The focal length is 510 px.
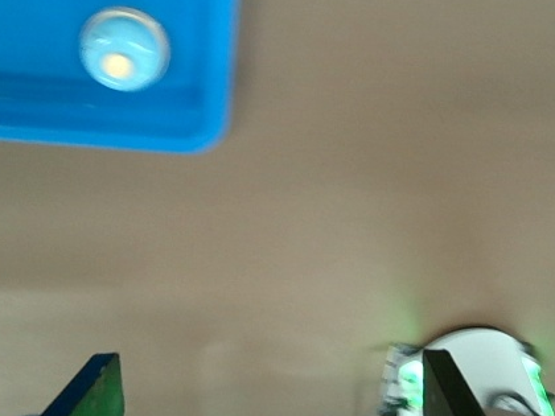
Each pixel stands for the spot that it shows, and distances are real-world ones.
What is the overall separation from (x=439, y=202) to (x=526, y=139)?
10.7cm

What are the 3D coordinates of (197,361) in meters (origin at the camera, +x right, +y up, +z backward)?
(-0.101, -0.195, -0.674)

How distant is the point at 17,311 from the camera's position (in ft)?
1.993

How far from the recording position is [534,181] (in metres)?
0.520

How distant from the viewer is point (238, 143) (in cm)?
48.2

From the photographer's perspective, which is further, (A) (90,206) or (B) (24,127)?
(A) (90,206)

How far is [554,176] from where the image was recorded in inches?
20.31

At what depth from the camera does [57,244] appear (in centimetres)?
54.9

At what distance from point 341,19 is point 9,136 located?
0.297 m

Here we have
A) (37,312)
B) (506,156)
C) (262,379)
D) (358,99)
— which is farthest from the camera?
(262,379)

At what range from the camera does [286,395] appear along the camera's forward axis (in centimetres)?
73.0

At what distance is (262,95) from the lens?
0.453 m

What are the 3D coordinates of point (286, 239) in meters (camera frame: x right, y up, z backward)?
(0.010, -0.033, -0.556)

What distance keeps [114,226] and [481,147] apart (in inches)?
14.95

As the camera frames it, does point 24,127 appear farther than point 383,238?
No

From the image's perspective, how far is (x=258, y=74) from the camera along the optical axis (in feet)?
1.445

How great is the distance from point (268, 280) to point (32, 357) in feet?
1.039
